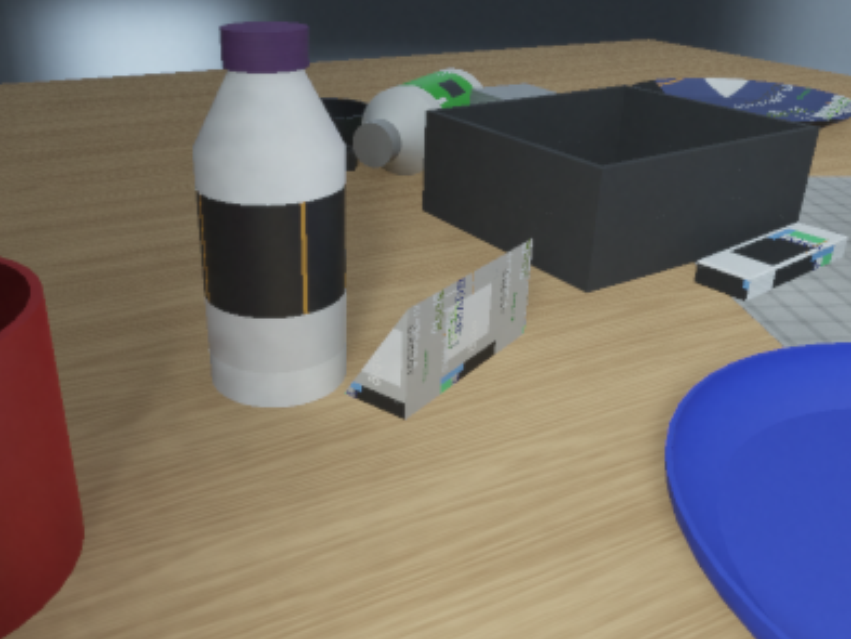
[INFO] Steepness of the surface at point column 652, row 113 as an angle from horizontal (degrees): 90 deg
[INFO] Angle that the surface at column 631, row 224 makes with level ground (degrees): 90 deg
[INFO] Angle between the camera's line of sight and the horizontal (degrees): 26 deg
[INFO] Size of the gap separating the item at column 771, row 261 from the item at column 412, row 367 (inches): 4.4 inches
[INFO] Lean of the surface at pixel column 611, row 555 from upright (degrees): 90 deg
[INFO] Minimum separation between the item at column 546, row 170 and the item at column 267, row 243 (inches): 5.3 inches
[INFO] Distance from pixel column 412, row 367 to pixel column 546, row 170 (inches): 6.3 inches
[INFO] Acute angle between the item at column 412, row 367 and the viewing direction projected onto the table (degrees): 34 deg
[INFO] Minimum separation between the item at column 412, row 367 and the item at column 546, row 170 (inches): 2.2 inches
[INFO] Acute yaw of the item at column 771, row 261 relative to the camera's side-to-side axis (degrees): 40 deg
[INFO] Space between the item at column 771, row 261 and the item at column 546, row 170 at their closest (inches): 0.3 inches
